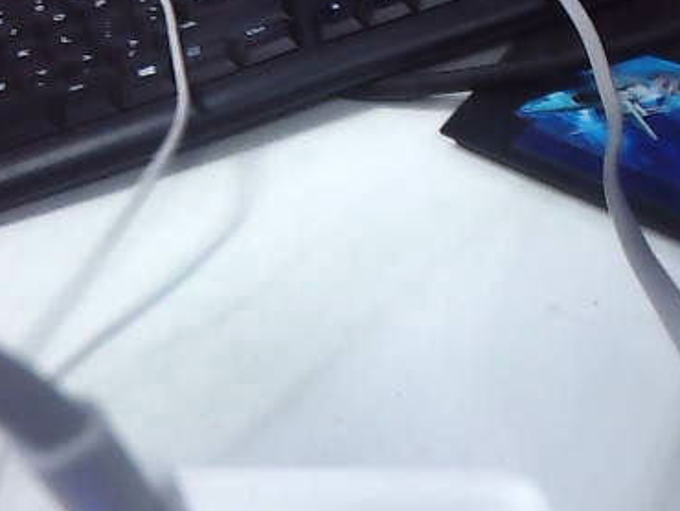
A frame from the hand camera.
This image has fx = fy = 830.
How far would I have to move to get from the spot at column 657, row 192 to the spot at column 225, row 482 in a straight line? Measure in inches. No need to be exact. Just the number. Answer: 8
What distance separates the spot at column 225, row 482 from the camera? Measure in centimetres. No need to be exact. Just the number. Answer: 8
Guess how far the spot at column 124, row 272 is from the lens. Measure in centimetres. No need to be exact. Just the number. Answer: 31
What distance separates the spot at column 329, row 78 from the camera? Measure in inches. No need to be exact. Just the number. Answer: 12
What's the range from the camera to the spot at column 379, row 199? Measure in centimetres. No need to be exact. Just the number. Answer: 29
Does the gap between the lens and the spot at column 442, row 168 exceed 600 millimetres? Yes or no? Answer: no
